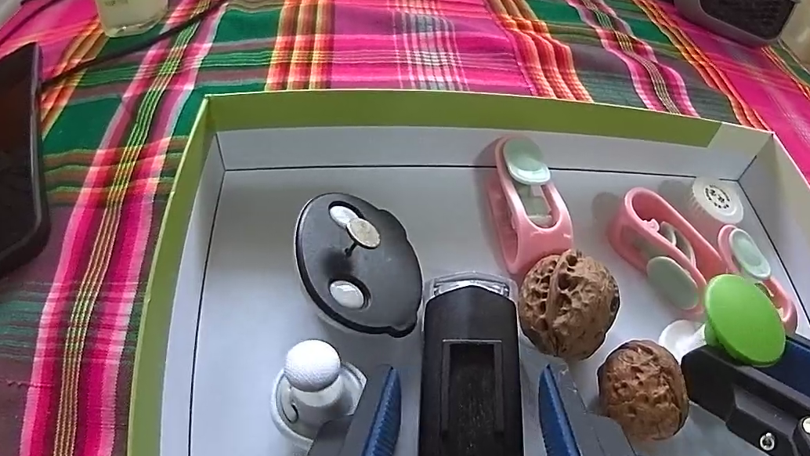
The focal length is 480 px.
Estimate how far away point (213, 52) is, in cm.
20.6
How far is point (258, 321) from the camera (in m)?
0.133
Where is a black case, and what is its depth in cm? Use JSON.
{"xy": [469, 405], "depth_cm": 11.0}
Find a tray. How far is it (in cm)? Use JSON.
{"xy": [171, 303], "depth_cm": 10.8}
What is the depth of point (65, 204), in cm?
14.0
